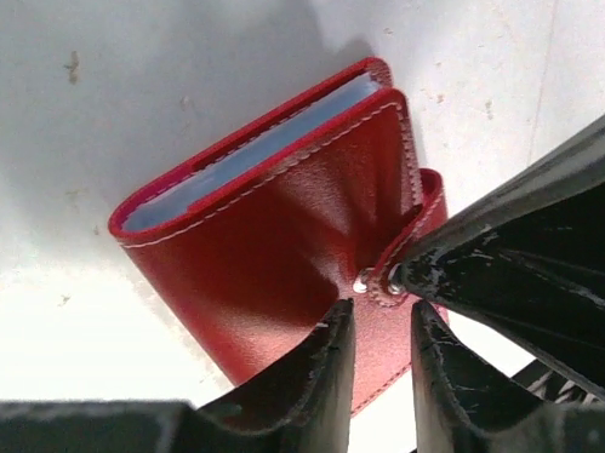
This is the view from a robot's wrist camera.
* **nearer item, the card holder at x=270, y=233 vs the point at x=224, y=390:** the card holder at x=270, y=233
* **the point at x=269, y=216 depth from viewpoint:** 12.5 cm
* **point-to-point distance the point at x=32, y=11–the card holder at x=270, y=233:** 6.1 cm
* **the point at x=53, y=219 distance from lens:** 11.6 cm
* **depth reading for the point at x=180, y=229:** 11.4 cm
